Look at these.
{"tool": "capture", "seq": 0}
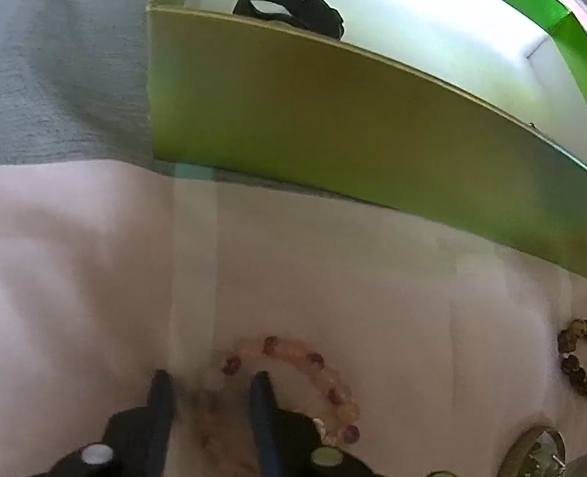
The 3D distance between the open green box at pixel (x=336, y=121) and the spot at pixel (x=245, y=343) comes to 7.7 cm.
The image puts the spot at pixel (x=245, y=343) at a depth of 12.5 cm.
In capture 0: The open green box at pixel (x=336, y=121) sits 11.6 cm from the camera.
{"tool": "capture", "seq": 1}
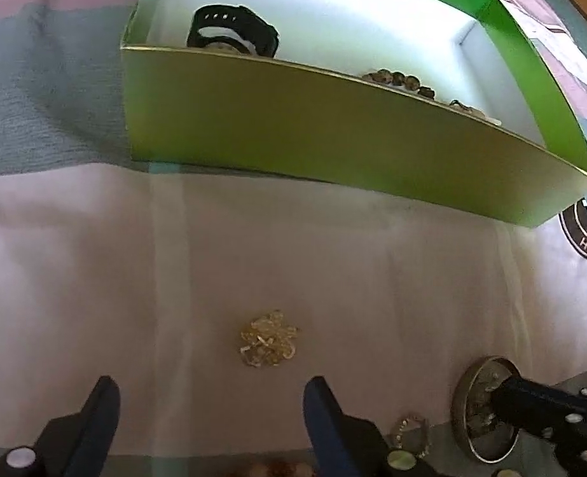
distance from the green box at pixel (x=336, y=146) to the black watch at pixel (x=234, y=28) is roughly 12.3 cm
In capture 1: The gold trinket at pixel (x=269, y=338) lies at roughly 14.9 cm from the camera.
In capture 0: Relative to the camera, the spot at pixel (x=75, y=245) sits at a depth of 11.8 cm.
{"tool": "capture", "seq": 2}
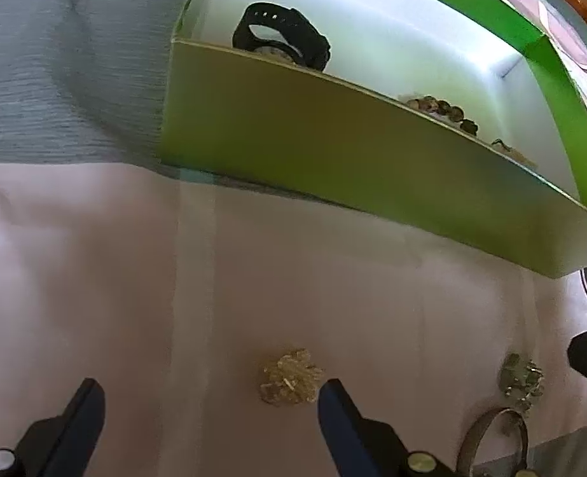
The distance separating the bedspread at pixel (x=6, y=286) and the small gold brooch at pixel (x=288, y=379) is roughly 11.4 cm.
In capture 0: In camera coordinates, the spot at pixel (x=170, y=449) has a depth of 10.5 cm.
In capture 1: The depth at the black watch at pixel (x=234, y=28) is 23.0 cm.
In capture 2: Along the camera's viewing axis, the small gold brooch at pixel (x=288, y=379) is 13.5 cm out.
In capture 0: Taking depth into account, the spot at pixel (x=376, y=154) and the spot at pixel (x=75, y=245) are 10.7 cm apart.
